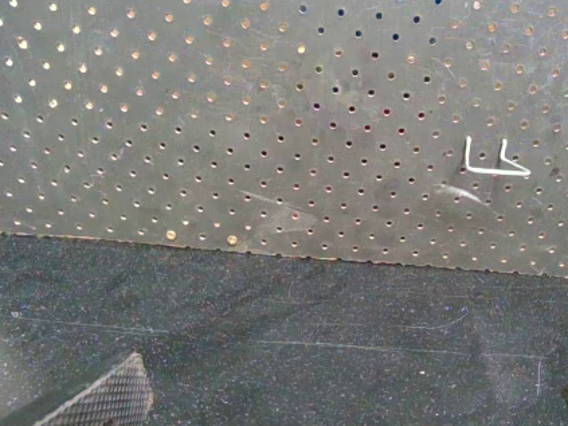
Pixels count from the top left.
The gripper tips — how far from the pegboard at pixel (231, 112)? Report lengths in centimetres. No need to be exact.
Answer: 27
